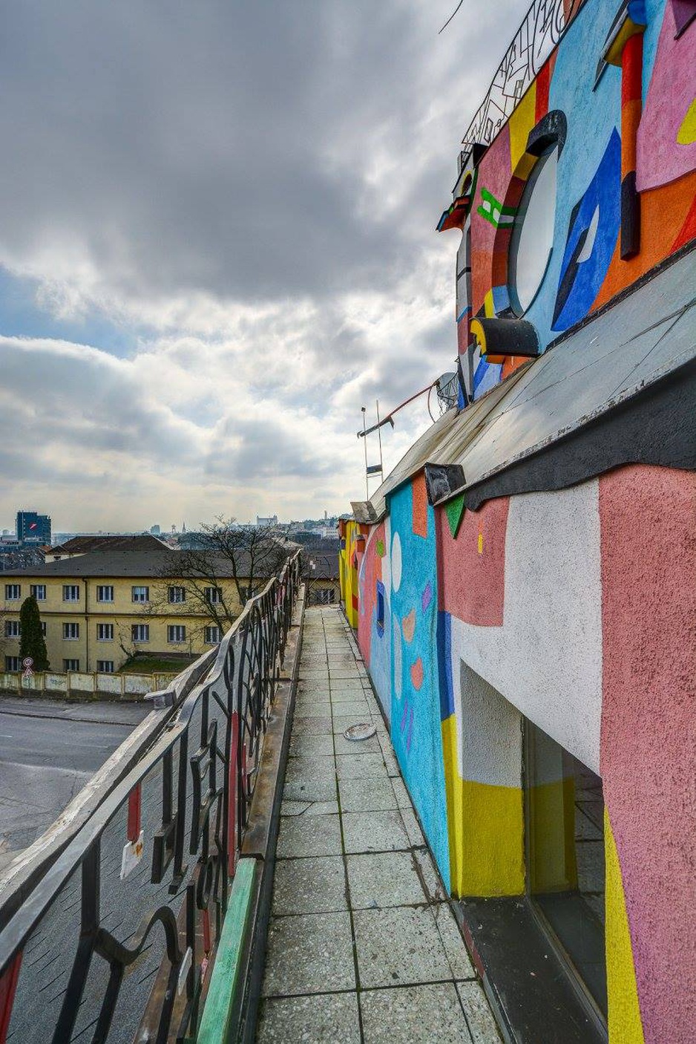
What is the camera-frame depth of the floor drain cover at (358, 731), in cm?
573.4
